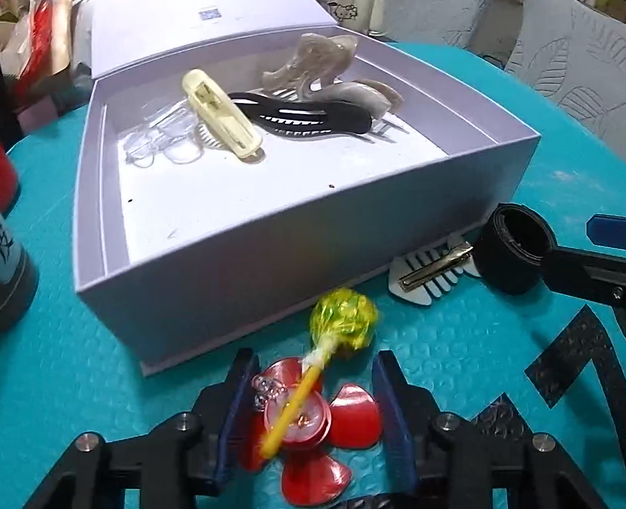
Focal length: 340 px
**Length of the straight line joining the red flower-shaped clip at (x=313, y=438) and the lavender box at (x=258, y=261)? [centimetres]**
5.9 centimetres

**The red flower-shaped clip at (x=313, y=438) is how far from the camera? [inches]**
3.6 inches

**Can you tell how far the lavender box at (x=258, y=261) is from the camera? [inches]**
4.2 inches

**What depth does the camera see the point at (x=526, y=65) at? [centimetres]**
40.0 centimetres

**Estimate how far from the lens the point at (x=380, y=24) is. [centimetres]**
40.4 centimetres

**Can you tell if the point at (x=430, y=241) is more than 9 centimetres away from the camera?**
Yes

